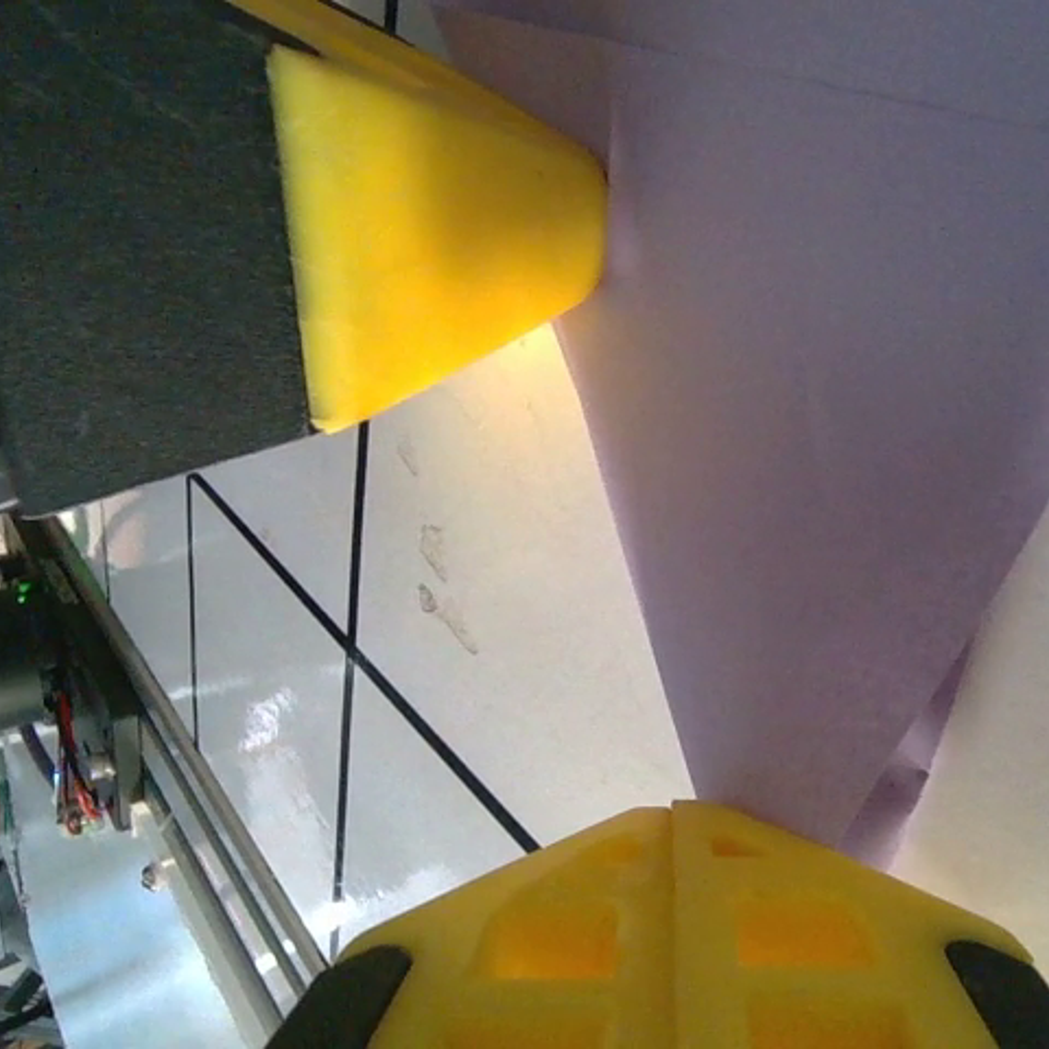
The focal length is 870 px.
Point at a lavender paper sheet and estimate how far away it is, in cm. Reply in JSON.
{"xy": [849, 339], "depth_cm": 8.3}
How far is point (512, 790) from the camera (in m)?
0.143
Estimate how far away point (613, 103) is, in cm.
10.0
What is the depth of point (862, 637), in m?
0.088
